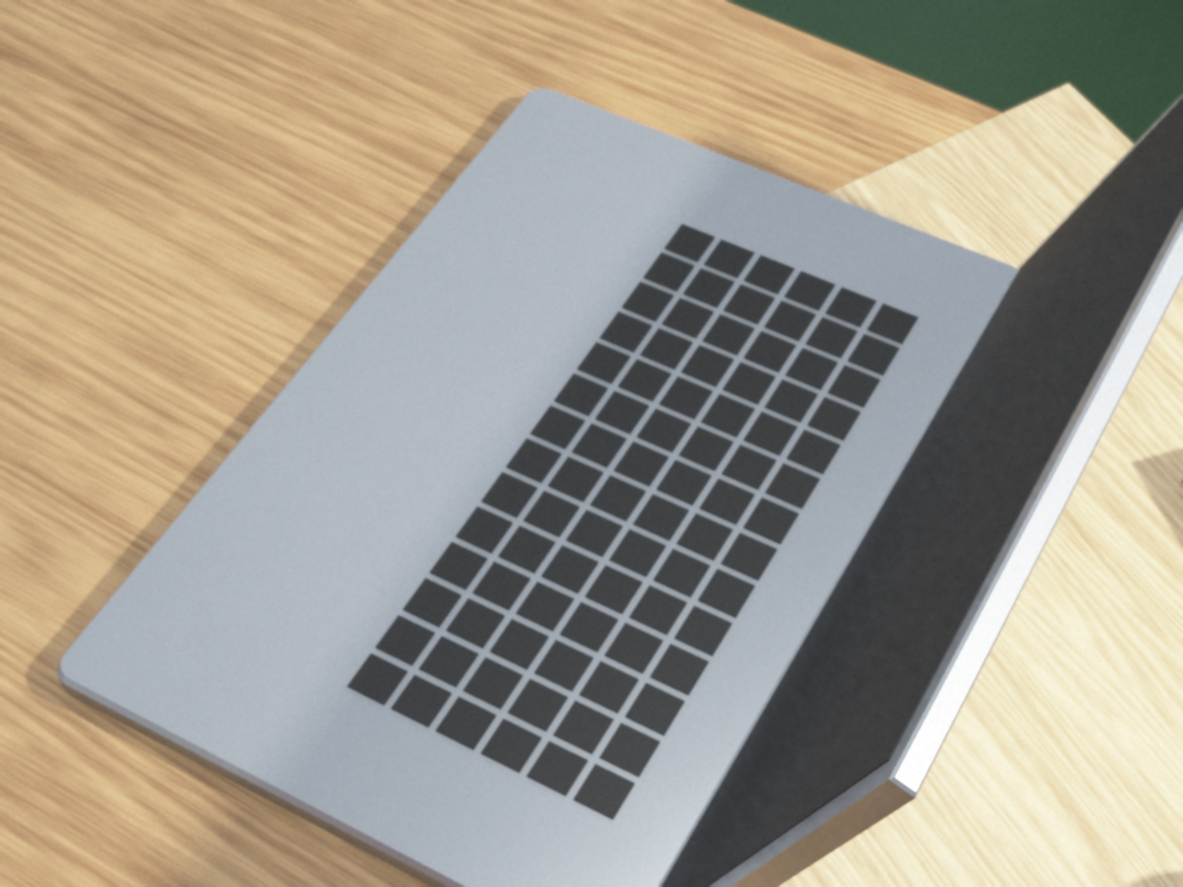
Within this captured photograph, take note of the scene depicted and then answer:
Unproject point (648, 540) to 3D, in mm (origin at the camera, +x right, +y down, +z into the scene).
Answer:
(22, 37, 789)

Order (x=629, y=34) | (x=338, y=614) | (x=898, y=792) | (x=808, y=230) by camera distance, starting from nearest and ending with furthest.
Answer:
1. (x=898, y=792)
2. (x=338, y=614)
3. (x=808, y=230)
4. (x=629, y=34)

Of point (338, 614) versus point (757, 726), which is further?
point (338, 614)

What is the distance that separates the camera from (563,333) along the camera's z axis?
2.802 feet

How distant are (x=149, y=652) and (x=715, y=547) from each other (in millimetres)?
216

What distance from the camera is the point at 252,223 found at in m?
0.914

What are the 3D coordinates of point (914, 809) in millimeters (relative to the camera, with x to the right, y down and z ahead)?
(115, 131, 734)

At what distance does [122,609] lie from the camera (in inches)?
30.49

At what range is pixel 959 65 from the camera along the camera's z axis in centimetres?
221.4

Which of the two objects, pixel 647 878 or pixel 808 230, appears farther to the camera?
pixel 808 230

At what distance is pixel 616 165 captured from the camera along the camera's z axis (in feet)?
2.995

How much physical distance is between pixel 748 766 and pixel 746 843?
3.24 inches

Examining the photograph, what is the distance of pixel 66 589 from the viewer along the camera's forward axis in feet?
2.615

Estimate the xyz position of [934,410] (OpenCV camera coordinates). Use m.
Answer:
(0.138, -0.013, 0.827)

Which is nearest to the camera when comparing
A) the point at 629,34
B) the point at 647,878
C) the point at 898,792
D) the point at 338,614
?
the point at 898,792

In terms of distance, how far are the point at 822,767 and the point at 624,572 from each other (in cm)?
21.6

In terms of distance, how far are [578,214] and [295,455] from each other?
0.172 meters

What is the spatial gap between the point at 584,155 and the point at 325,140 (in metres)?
0.122

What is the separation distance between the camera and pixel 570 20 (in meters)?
0.992

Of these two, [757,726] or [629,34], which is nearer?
[757,726]

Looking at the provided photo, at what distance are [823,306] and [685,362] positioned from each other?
0.066m

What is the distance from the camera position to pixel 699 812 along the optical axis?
721mm

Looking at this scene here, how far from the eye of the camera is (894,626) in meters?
0.613
